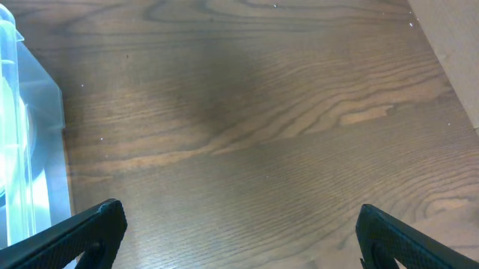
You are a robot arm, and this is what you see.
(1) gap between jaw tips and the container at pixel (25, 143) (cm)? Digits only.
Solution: 21.6
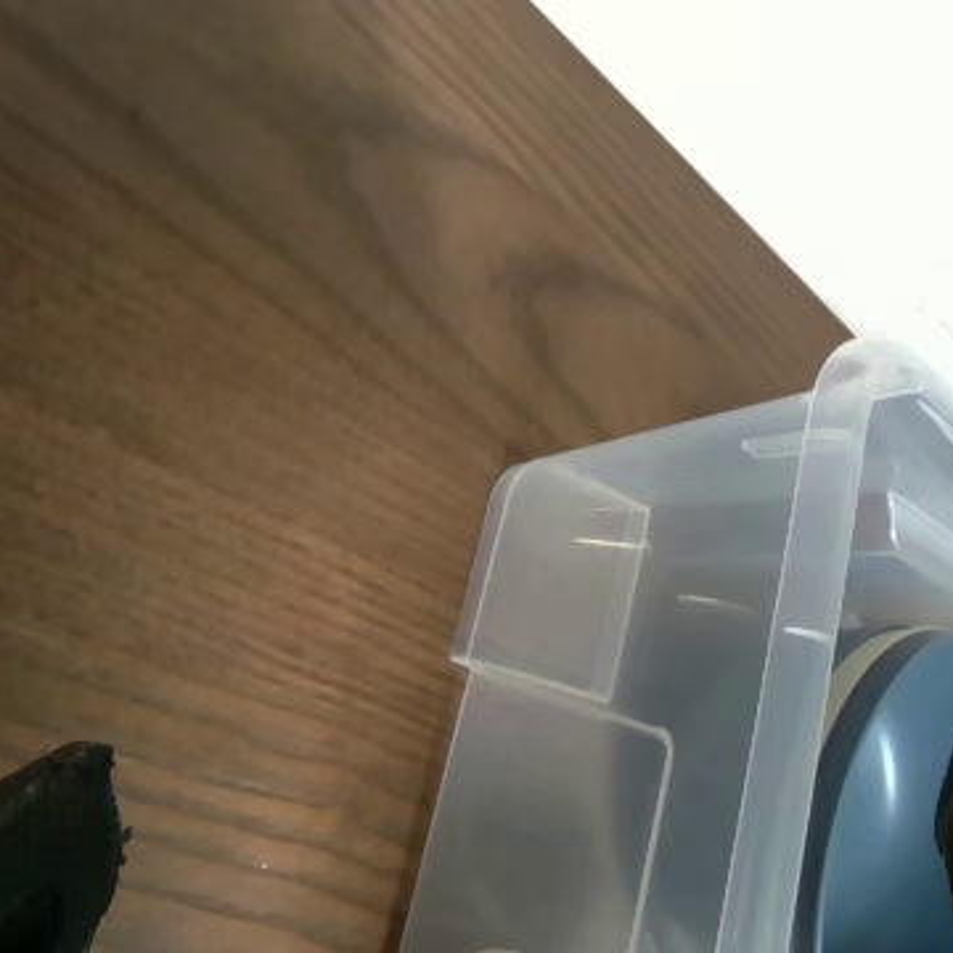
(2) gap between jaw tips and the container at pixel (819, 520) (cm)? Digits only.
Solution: 11.2
